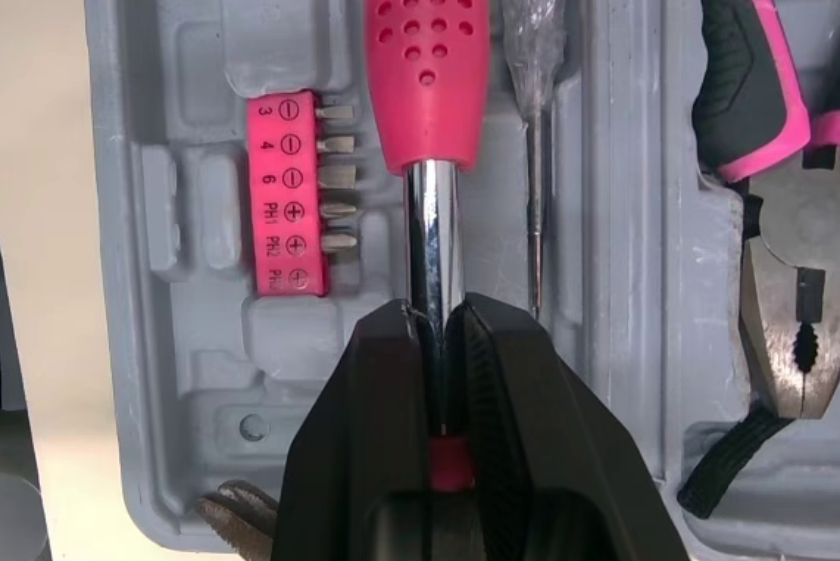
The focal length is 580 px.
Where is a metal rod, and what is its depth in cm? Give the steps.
Location: (436, 270)
Edges: (431, 161), (442, 431)
Span in pixels = sqrt((442 - 431)**2 + (431 - 161)**2) = 270 px
Real span ~ 4.4 cm
Depth = focal length * real span / span in pixels = 580 * 4.4 / 270 = 9.5 cm
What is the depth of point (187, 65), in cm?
14.8
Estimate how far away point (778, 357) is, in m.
0.127
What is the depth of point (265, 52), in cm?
13.0
